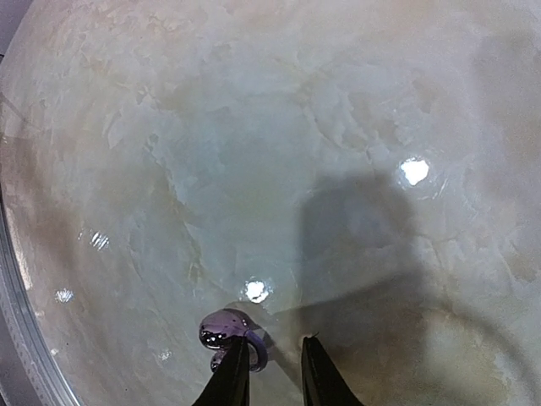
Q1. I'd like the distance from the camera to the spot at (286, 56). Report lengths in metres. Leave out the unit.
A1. 0.101

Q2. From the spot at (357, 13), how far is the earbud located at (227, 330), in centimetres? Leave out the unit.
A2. 13.0

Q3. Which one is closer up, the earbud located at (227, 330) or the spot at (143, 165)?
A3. earbud located at (227, 330)

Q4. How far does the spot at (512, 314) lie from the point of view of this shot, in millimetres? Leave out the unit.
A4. 69

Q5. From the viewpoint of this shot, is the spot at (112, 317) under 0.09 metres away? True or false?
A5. false

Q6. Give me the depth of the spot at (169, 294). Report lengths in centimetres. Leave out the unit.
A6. 12.0

